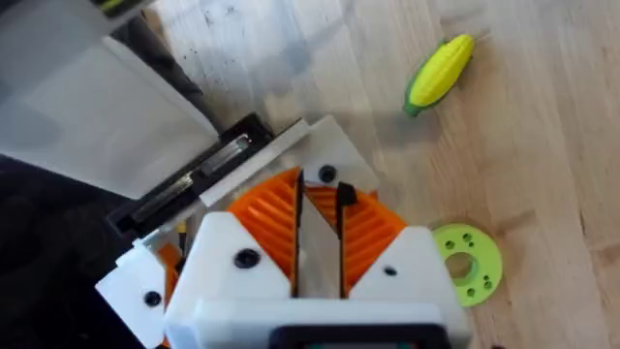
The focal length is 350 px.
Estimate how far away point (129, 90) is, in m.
0.136
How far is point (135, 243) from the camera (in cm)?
21.0
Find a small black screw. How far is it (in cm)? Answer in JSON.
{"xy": [248, 257], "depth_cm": 13.8}
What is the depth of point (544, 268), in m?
0.385
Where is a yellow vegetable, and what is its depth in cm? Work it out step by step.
Position in the image: (438, 74)
Edges: (408, 111), (469, 36)
Size in the image = sqrt((469 - 408)^2 + (111 - 36)^2) = 97 px
Physical size: about 9.0 cm
Distance from the camera = focal length * physical size / size in the image = 350 * 9.0 / 97 = 32.5 cm
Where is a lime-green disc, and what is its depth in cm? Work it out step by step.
Position in the image: (459, 237)
Edges: (458, 224), (488, 297)
Size in the image = sqrt((488 - 458)^2 + (297 - 224)^2) = 79 px
Physical size: about 8.4 cm
Distance from the camera = focal length * physical size / size in the image = 350 * 8.4 / 79 = 37.2 cm
